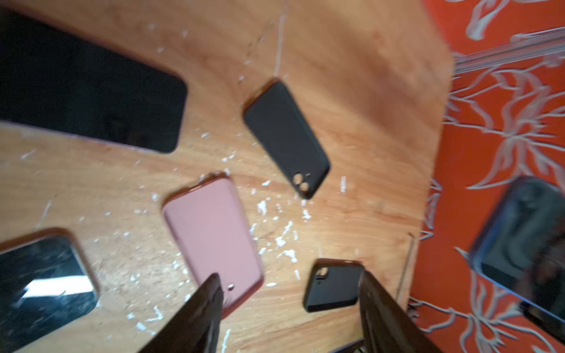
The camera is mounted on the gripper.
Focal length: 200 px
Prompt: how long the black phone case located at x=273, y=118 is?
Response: Looks like 15.3 cm.

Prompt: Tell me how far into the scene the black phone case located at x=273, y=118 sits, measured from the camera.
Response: It's 25.8 cm away.

